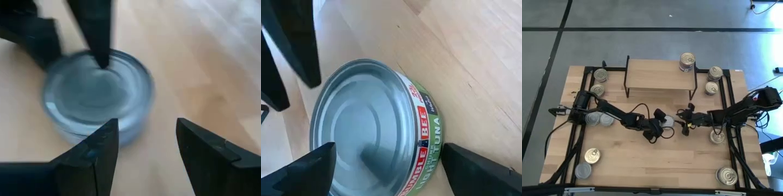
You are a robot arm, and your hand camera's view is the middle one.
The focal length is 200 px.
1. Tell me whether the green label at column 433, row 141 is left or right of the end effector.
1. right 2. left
1.
